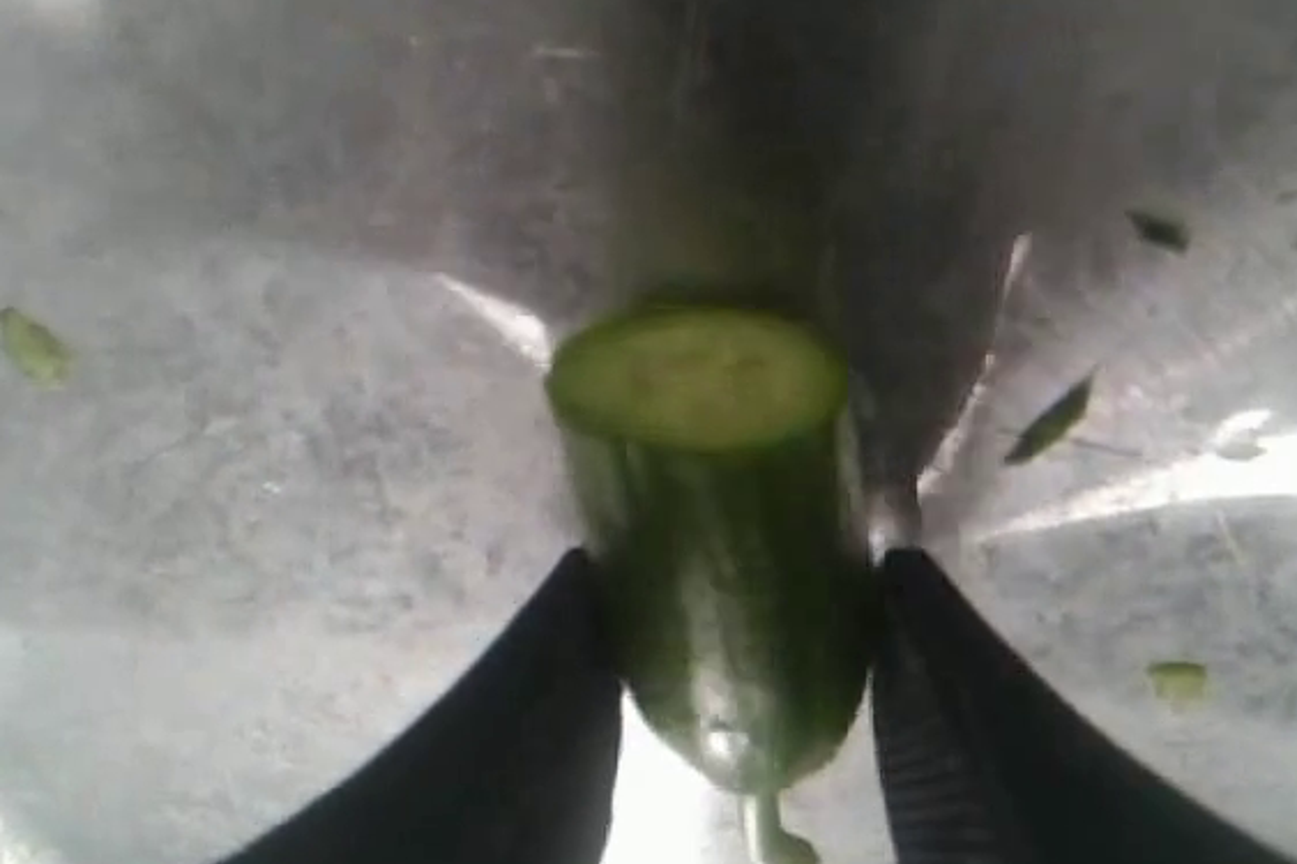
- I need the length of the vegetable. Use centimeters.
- Approx. 4.7 cm.
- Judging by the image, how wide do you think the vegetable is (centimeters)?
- Approx. 2.3 cm.
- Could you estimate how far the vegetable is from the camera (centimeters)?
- Approx. 9.4 cm.
